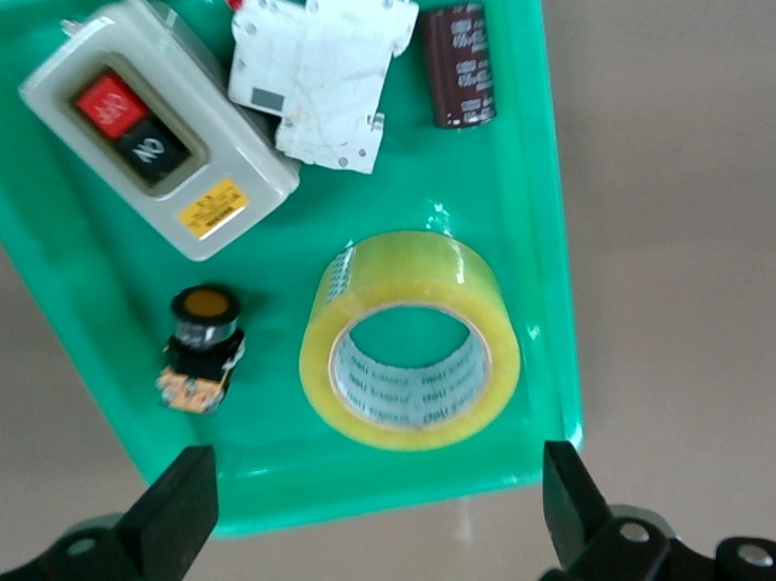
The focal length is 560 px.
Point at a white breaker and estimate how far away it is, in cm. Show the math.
Location: (320, 89)
Edges: (234, 41), (384, 84)
Size in the image = sqrt((384 - 234)**2 + (84 - 41)**2) = 156 px
Actual size ~ 6.1 cm
Depth = focal length * actual size / size in the image = 560 * 6.1 / 156 = 21.9 cm
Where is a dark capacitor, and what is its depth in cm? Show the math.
Location: (460, 64)
Edges: (450, 7), (467, 126)
Size in the image = sqrt((467 - 450)**2 + (126 - 7)**2) = 120 px
Actual size ~ 4.9 cm
Depth = focal length * actual size / size in the image = 560 * 4.9 / 120 = 22.9 cm
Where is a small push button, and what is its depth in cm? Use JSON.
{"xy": [202, 346], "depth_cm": 28.7}
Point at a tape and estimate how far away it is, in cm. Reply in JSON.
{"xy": [409, 343], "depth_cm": 33.1}
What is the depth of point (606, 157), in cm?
28.7
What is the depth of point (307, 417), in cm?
35.2
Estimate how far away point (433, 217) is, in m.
0.295
